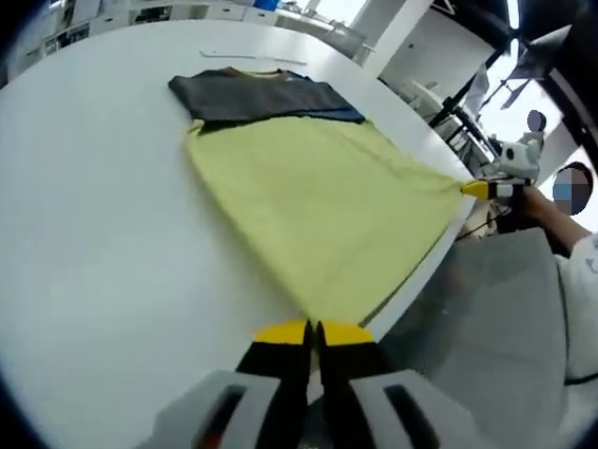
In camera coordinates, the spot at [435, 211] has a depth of 0.300 m.
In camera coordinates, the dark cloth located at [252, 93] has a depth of 0.300 m.
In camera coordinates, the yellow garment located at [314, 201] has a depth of 0.225 m.
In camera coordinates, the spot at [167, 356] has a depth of 0.107 m.
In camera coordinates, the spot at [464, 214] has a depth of 0.386 m.
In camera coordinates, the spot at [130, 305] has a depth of 0.113 m.
